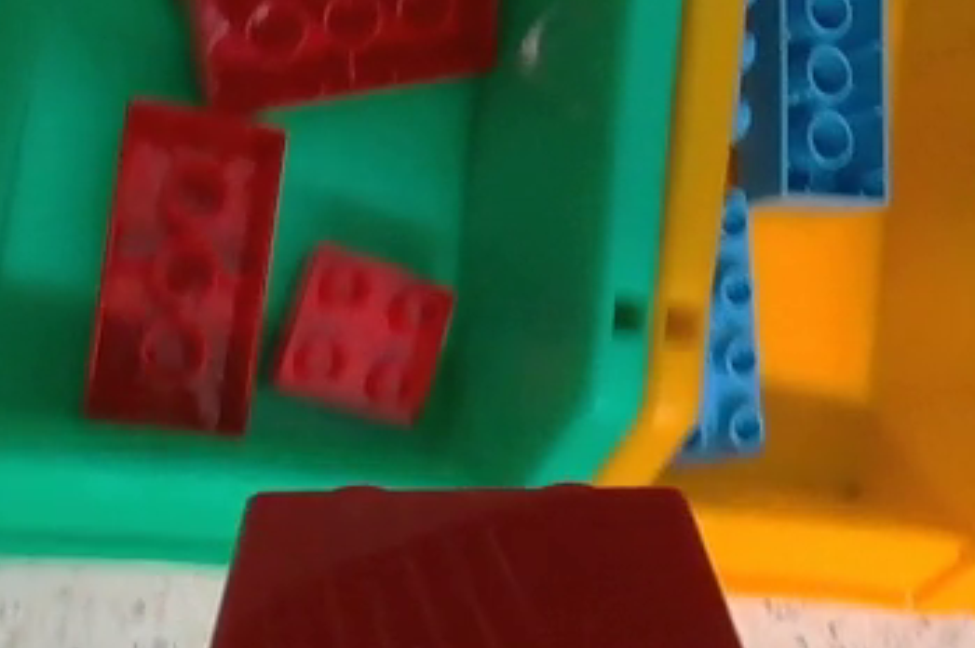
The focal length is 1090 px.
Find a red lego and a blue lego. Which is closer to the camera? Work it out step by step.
Red lego: at (194, 210), depth ≈ 21.7 cm
Blue lego: at (814, 29), depth ≈ 26.3 cm
Compare the depths: 21.7 < 26.3
Answer: red lego
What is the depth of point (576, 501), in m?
0.08
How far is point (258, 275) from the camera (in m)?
0.22
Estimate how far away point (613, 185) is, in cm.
18.5
